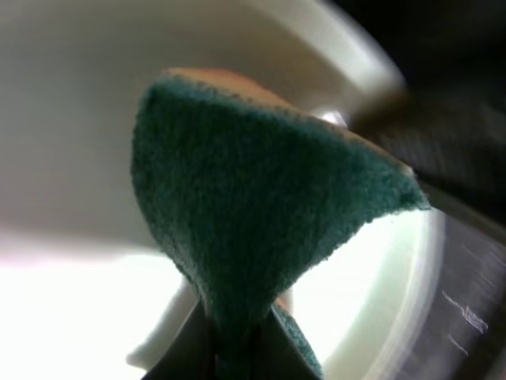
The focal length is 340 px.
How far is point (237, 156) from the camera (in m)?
0.066
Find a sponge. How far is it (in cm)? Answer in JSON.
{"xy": [264, 184], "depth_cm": 6.6}
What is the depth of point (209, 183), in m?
0.067
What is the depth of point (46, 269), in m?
0.103
